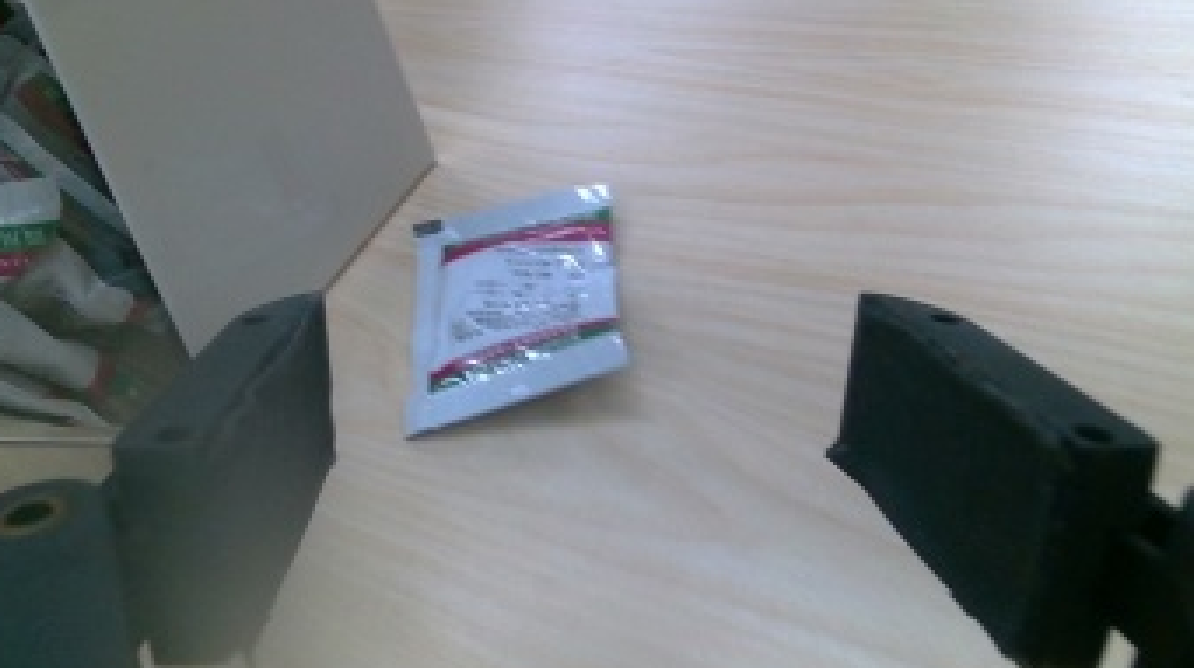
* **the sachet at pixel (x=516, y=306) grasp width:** 67 mm
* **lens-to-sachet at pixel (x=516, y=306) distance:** 235 mm
